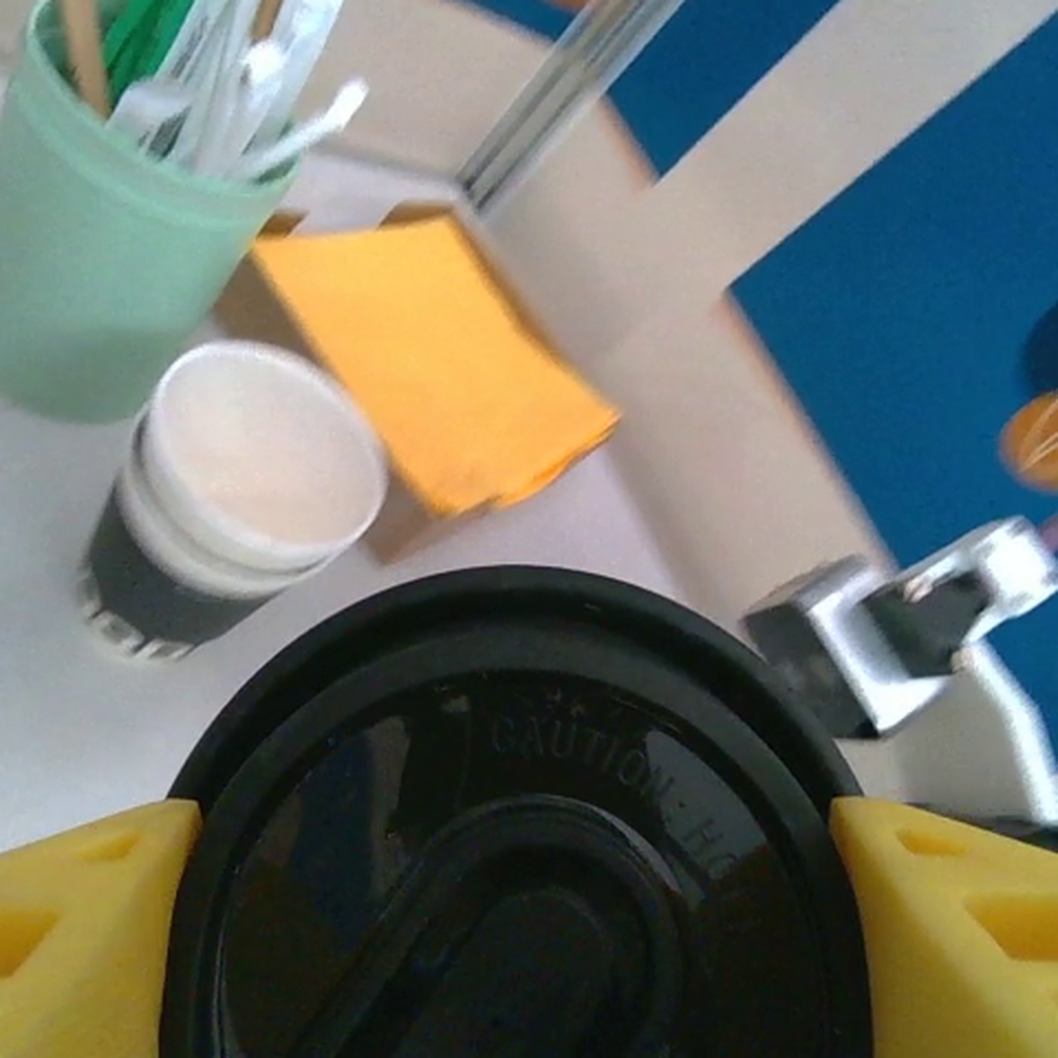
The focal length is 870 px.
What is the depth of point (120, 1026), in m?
0.073
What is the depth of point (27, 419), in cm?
39.6
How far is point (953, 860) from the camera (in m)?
0.076
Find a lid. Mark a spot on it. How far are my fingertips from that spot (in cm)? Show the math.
Where the fingertips would meet: pixel (518, 850), depth ≈ 9.4 cm
Lid: pixel (514, 803), depth ≈ 8.8 cm
Ahead = object depth − fingertip depth = 8.8 − 9.4 = -0.6 cm
Right of the fingertips ≈ 0.0 cm
Down from the fingertips ≈ -0.7 cm
Distance = √(ahead² + right² + down²) = √((-0.6)² + 0.0² + (-0.7)²) = 0.9 cm
